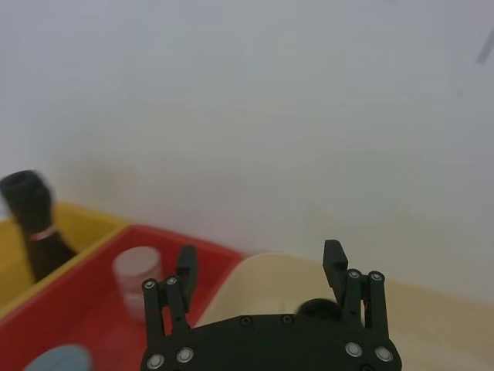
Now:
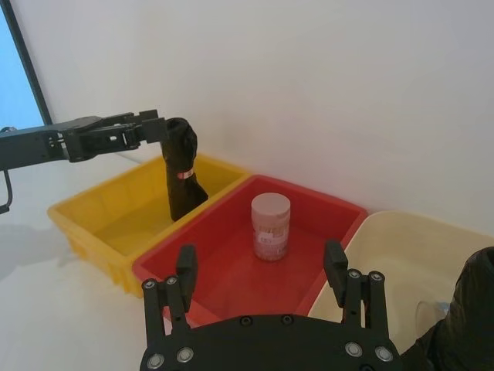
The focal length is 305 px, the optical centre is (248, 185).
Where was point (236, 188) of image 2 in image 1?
[105, 243]
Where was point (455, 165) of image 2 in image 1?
[310, 205]
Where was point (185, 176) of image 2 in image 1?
[40, 237]
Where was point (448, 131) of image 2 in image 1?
[299, 175]
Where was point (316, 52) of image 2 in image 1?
[171, 99]
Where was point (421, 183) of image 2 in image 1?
[286, 224]
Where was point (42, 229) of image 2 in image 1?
out of view
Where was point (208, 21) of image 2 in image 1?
[61, 65]
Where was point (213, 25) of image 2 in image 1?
[67, 69]
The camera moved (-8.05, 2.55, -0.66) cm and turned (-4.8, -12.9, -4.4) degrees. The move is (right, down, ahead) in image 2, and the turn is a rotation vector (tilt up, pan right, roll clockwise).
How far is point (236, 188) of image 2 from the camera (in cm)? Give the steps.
Same point in image 1: (105, 243)
Lens distortion: small
With the camera's turn undone = (105, 243) rotated by (4.8, 12.9, 4.4) degrees = (180, 206)
Shift in x = 180 - 236 = -56 px
Pixels from centre = 180 - 248 = -68 px
Depth = (focal length · move right - pixels from centre · move ahead) / shift = (305 · (-8.05) - (-68) · (-0.66)) / (-56) = (-2455.25 - 44.88) / (-56) = -2500.13 / (-56) = 44.6 cm
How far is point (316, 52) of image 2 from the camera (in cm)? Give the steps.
Same point in image 1: (171, 99)
Lens distortion: small
With the camera's turn undone = (171, 99) rotated by (4.8, 12.9, 4.4) degrees = (248, 70)
Shift in x = 248 - 316 = -68 px
Pixels from centre = 248 - 248 = 0 px
Depth = (focal length · move right - pixels from centre · move ahead) / shift = (305 · (-8.05) - 0 · (-0.66)) / (-68) = (-2455.25 - 0) / (-68) = -2455.25 / (-68) = 36.1 cm
